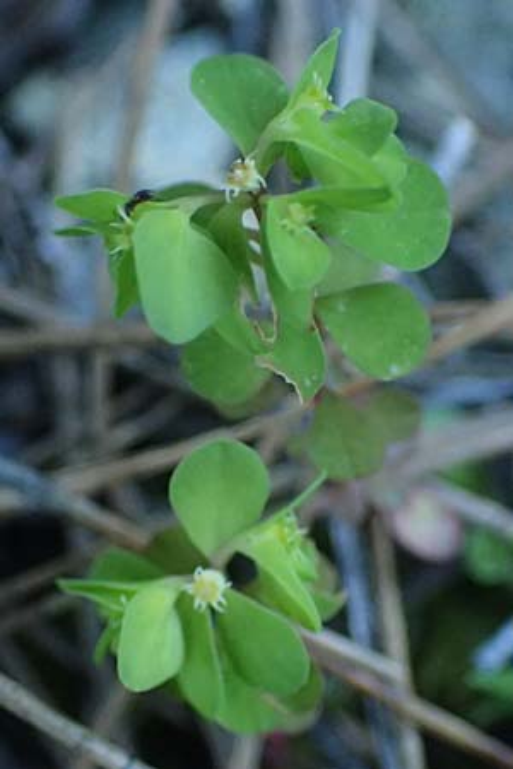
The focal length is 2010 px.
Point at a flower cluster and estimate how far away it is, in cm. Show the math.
Location: (216, 610)
Opposite edges: (195, 450), (236, 730)
Apparent span = sqrt((236 - 195)^2 + (730 - 450)^2) = 283 px
Actual span: about 3.4 cm
Depth = focal length * actual span / apparent span = 2010 * 3.4 / 283 = 24.1 cm
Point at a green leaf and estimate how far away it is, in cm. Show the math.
Location: (180, 275)
Opposite edges: (158, 211), (199, 332)
Apparent span = sqrt((199 - 158)^2 + (332 - 211)^2) = 128 px
Actual span: about 1.4 cm
Depth = focal length * actual span / apparent span = 2010 * 1.4 / 128 = 22.0 cm
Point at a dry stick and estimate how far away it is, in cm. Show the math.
Location: (166, 453)
Opposite edges: (62, 482), (303, 410)
Apparent span = sqrt((303 - 62)^2 + (482 - 410)^2) = 252 px
Actual span: about 3.8 cm
Depth = focal length * actual span / apparent span = 2010 * 3.8 / 252 = 30.3 cm
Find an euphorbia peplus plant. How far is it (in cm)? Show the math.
Location: (231, 349)
Opposite edges: (206, 713), (334, 36)
Apparent span = sqrt((334 - 206)^2 + (713 - 36)^2) = 689 px
Actual span: about 8.0 cm
Depth = focal length * actual span / apparent span = 2010 * 8.0 / 689 = 23.3 cm
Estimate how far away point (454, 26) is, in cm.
37.8
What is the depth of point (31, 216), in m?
0.355
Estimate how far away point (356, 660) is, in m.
0.287
